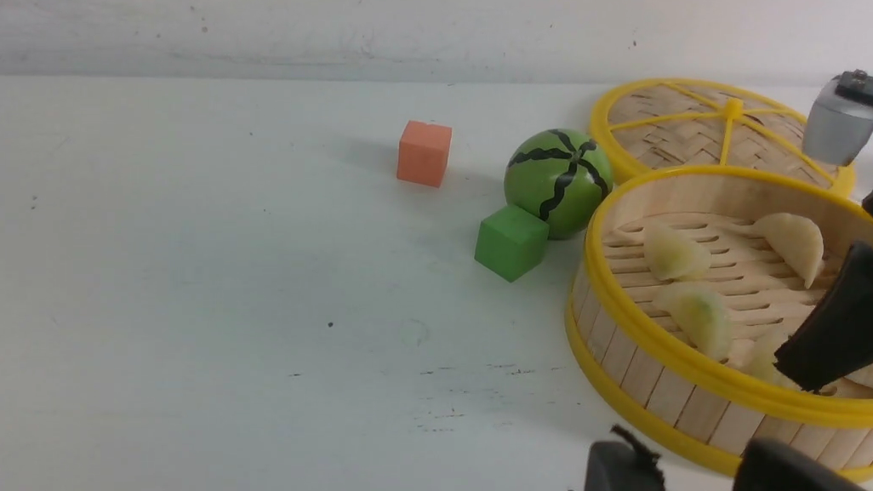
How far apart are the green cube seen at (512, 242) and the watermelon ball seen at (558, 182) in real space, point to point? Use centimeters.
5.5
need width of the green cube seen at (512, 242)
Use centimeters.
5.2
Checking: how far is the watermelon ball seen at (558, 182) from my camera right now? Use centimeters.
52.2
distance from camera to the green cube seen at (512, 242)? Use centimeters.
51.0
